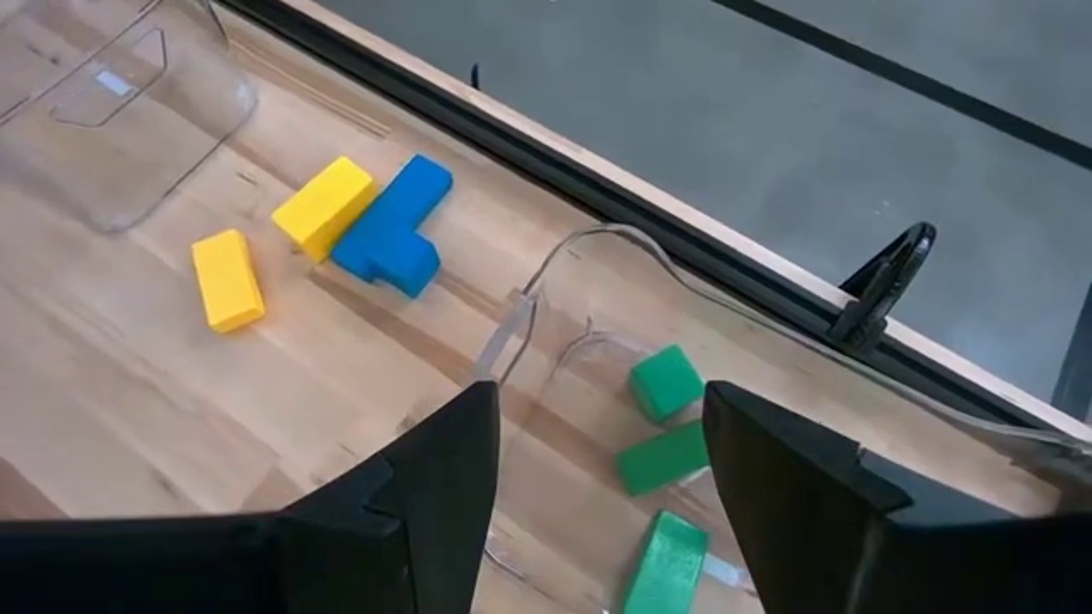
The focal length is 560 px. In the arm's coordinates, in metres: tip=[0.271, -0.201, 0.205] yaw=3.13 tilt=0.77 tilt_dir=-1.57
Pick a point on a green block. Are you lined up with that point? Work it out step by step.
Green block: pixel (673, 556)
Going straight down, the gripper lands at: (583, 498)
Offset right in the image ≈ 0.045 m
Offset up in the image ≈ -0.029 m
Image right, in the arm's axes = (cos(yaw), sin(yaw)) = (cos(3.13), sin(3.13)) = (-1.000, 0.012)
Image up, in the arm's axes = (-sin(yaw), cos(yaw)) = (-0.012, -1.000)
Move = offset right · image right + offset up · image up = 0.045 · (-1.000, 0.012) + (-0.029) · (-0.012, -1.000) = (-0.045, 0.030) m
Target = tip + move = (0.271, -0.201) + (-0.045, 0.030) = (0.226, -0.171) m
Length of the move = √((-0.045)² + 0.030²) = 0.054 m
Lined up (within 0.02 m)? 0.054 ≥ 0.02, so no
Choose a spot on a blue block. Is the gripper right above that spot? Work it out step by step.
Blue block: pixel (381, 249)
Going straight down, the gripper lands at: (583, 498)
Offset right in the image ≈ -0.119 m
Offset up in the image ≈ 0.139 m
Image right, in the arm's axes = (cos(yaw), sin(yaw)) = (cos(3.13), sin(3.13)) = (-1.000, 0.012)
Image up, in the arm's axes = (-sin(yaw), cos(yaw)) = (-0.012, -1.000)
Move = offset right · image right + offset up · image up = -0.119 · (-1.000, 0.012) + 0.139 · (-0.012, -1.000) = (0.117, -0.140) m
Target = tip + move = (0.271, -0.201) + (0.117, -0.140) = (0.388, -0.341) m
Length of the move = √(0.117² + (-0.140)²) = 0.182 m
Lined up (within 0.02 m)? 0.182 ≥ 0.02, so no
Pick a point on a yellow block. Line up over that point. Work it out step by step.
Yellow block: pixel (316, 214)
Going straight down, the gripper lands at: (583, 498)
Offset right in the image ≈ -0.162 m
Offset up in the image ≈ 0.163 m
Image right, in the arm's axes = (cos(yaw), sin(yaw)) = (cos(3.13), sin(3.13)) = (-1.000, 0.012)
Image up, in the arm's axes = (-sin(yaw), cos(yaw)) = (-0.012, -1.000)
Move = offset right · image right + offset up · image up = -0.162 · (-1.000, 0.012) + 0.163 · (-0.012, -1.000) = (0.160, -0.165) m
Target = tip + move = (0.271, -0.201) + (0.160, -0.165) = (0.431, -0.366) m
Length of the move = √(0.160² + (-0.165)²) = 0.230 m
Lined up before moving (within 0.02 m)? 0.230 ≥ 0.02, so no
